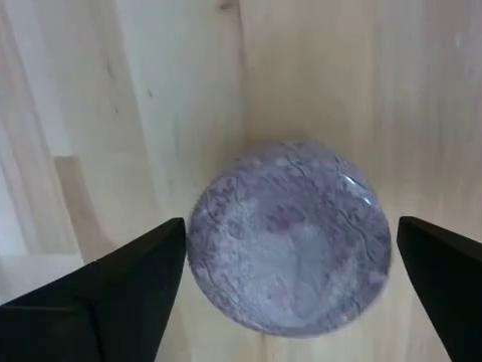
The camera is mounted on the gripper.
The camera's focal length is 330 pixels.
Measured from the camera, the round lavender holder at pixel (291, 244) is 10 cm away.
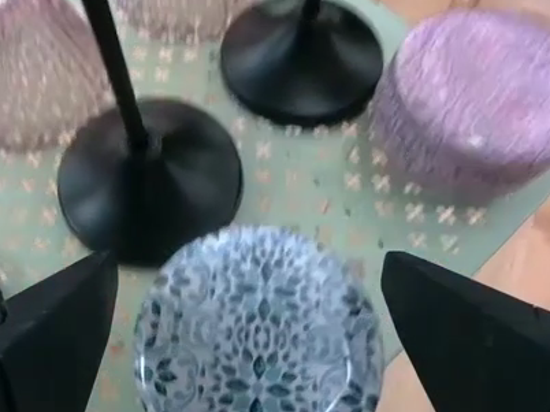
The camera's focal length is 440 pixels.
Measured from the camera, the lavender squat holder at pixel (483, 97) is 14 cm away.
